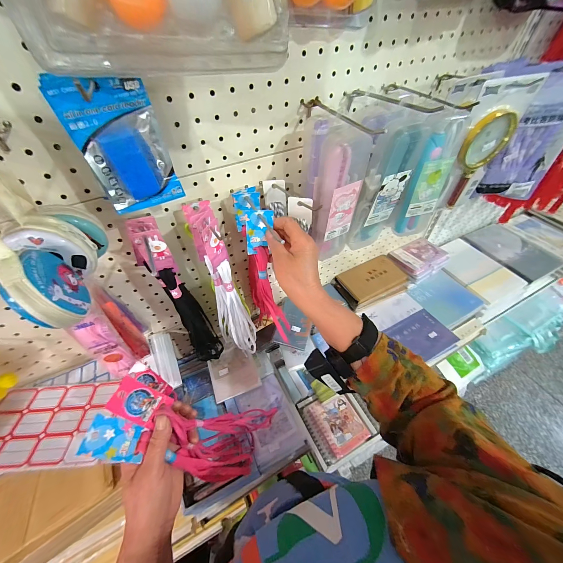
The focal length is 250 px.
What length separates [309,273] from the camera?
12.69 inches

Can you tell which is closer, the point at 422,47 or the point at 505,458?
the point at 505,458

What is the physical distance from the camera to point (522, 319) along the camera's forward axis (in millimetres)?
921

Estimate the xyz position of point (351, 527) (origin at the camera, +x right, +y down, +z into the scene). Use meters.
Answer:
(0.067, 0.234, 0.234)

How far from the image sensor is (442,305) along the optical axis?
723mm

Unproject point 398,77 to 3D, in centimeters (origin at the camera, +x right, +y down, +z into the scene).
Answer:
(18.5, -32.3, 38.8)

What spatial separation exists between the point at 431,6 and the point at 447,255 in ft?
1.885

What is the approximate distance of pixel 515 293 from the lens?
779 millimetres

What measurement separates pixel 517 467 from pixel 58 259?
44.7cm

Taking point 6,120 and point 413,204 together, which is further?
point 413,204

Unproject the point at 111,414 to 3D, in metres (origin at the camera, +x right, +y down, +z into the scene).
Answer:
(-0.201, 0.157, 0.291)

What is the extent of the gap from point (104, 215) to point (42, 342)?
253 mm

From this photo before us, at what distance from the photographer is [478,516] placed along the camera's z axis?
0.186 meters

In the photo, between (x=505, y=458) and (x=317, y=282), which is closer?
(x=505, y=458)

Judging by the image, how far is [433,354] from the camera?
616mm

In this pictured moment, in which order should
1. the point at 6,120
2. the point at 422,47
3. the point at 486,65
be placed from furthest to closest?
1. the point at 486,65
2. the point at 422,47
3. the point at 6,120

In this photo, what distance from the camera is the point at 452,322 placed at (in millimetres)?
702

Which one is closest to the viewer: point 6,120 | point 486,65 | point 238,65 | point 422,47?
point 238,65

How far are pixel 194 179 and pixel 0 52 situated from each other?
18.5 cm

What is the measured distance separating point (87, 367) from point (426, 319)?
77.0 cm

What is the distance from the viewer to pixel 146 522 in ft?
0.848

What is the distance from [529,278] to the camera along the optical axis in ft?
2.616

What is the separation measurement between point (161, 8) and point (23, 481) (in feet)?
1.919
